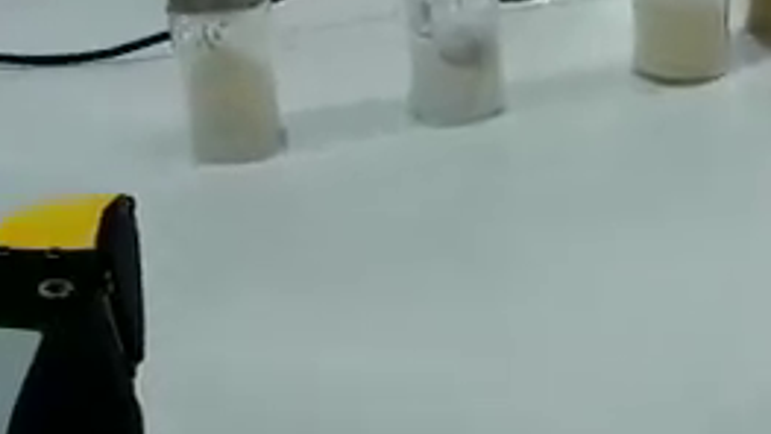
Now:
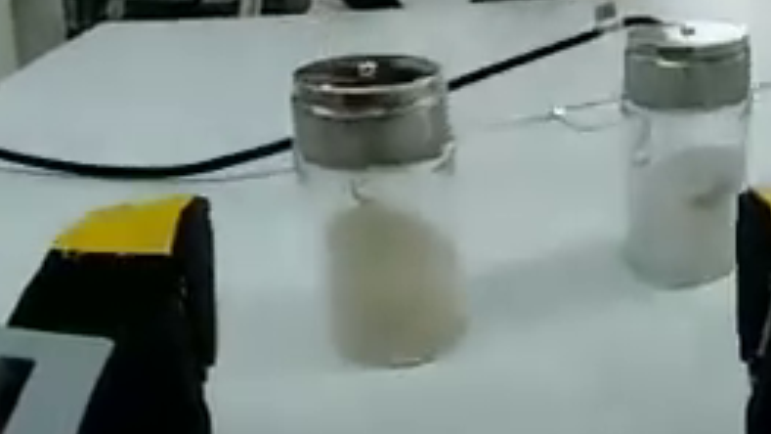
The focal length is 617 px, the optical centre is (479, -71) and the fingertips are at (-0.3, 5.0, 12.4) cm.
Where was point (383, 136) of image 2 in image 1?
out of view
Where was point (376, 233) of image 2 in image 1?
[221, 67]
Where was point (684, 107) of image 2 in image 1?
out of view
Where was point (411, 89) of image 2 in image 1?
out of view
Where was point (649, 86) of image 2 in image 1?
out of view
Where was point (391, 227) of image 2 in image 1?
[229, 56]
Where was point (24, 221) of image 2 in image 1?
out of view
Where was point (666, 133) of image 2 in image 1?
[442, 12]
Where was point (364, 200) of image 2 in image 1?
[217, 47]
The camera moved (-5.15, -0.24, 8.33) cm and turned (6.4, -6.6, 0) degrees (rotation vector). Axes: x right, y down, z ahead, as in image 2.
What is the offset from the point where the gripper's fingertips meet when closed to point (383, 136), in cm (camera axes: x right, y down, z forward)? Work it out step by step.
Same point in image 1: out of view, so can't triangulate
Estimated depth ≈ 14.9 cm
Right of the camera ≈ -2.4 cm
Down from the camera ≈ 5.3 cm
From the fingertips = (right, down, depth) - fingertips = (-2.4, 5.3, 14.9) - (-0.3, 5.0, 12.4) = (-2.1, 0.3, 2.5) cm
Between the fingers? no
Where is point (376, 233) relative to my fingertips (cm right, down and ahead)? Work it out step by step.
Same point in image 1: (221, 67)
Lens distortion: too large to triangulate
Estimated depth ≈ 14.8 cm
Right of the camera ≈ -2.7 cm
Down from the camera ≈ 8.1 cm
From the fingertips = (right, down, depth) - fingertips = (-2.7, 8.1, 14.8) - (-0.3, 5.0, 12.4) = (-2.4, 3.1, 2.4) cm
Between the fingers? no
